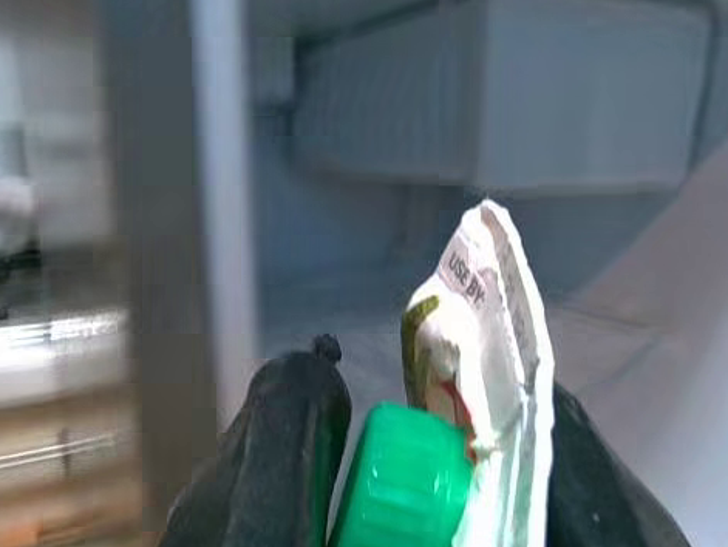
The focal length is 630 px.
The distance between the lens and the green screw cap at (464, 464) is 7.5 cm.
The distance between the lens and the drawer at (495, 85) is 32.8 cm.
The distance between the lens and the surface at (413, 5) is 32.7 cm.
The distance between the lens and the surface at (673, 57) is 35.5 cm.
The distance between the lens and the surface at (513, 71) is 32.9 cm.
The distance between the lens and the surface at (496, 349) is 7.9 cm.
